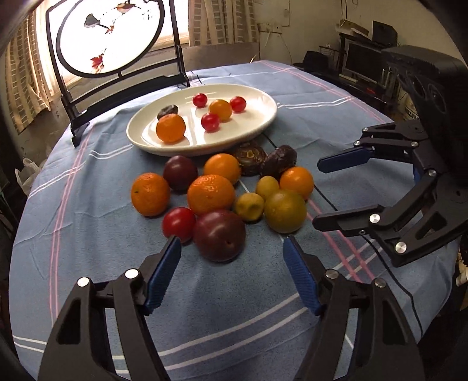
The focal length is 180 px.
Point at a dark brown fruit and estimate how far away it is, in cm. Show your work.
Location: (283, 158)
Endpoints: (270, 153), (284, 171)
Span in pixels = √((284 - 270)² + (171 - 153)²) = 23 px
Actual span ≈ 2.3 cm
Depth = focal length × actual span / span in pixels = 180 × 2.3 / 23 = 18.0 cm
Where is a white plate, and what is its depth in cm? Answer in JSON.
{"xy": [215, 143], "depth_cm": 19.6}
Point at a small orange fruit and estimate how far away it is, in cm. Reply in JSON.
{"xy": [150, 193], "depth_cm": 15.9}
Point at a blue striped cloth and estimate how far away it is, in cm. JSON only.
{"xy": [236, 320], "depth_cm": 10.8}
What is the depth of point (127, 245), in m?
0.154
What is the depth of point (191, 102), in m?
0.349
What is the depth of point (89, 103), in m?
0.783
